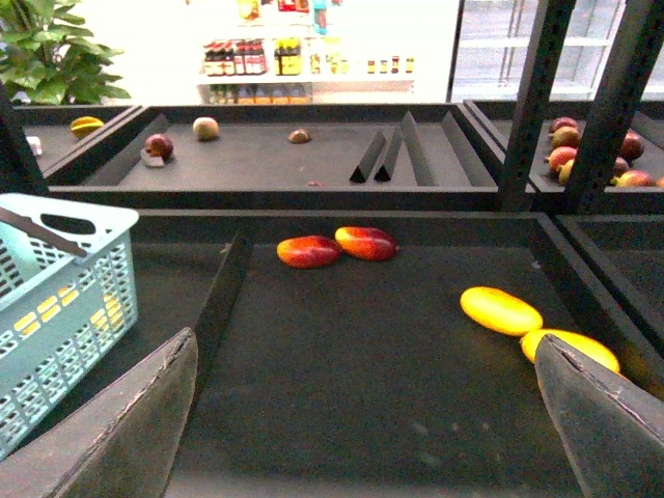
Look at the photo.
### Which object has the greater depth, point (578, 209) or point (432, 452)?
Point (578, 209)

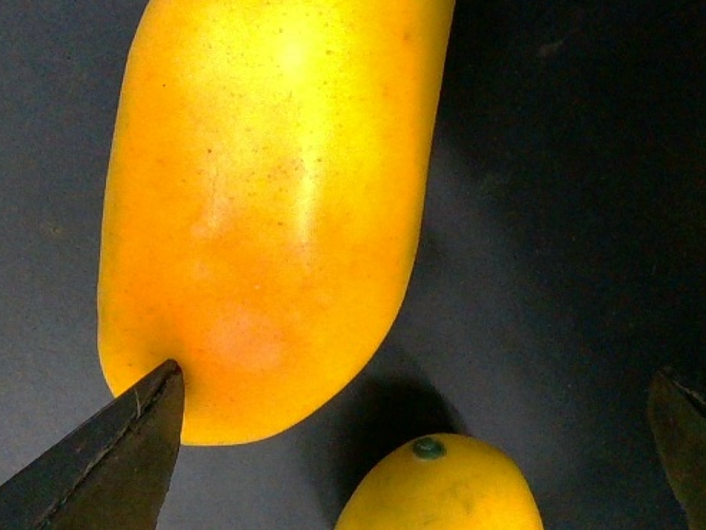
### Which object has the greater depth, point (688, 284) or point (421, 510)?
Point (688, 284)

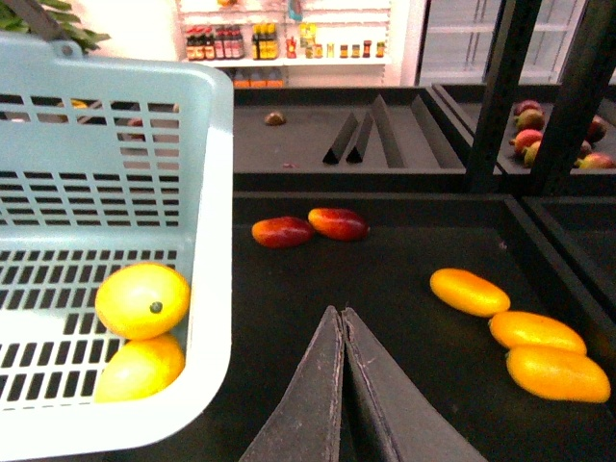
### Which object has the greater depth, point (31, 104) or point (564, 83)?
Point (564, 83)

